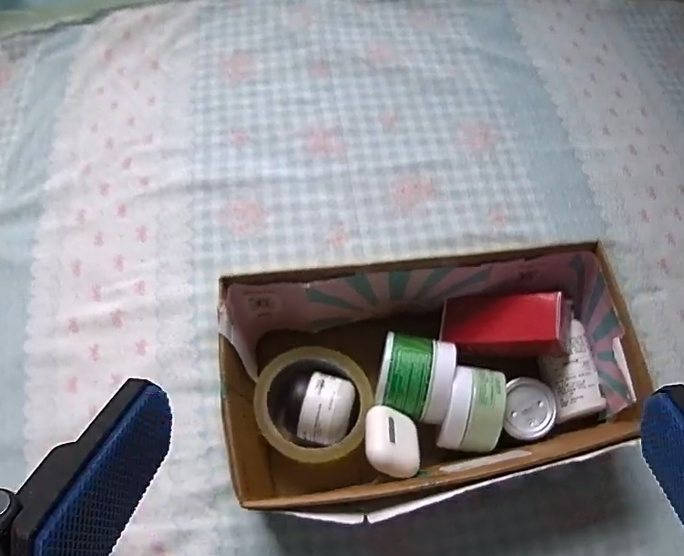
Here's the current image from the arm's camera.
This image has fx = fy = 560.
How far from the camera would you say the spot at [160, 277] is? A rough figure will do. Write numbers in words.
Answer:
Twenty inches
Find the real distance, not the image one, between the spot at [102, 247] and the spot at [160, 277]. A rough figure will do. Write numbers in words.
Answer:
Three inches
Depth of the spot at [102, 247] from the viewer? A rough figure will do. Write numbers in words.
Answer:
Twenty-one inches
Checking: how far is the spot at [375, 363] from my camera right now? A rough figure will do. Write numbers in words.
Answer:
Nineteen inches
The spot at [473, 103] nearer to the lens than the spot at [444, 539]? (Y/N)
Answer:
N
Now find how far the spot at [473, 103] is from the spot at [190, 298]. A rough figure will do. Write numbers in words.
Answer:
Fifteen inches
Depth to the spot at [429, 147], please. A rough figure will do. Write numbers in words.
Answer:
Twenty-three inches
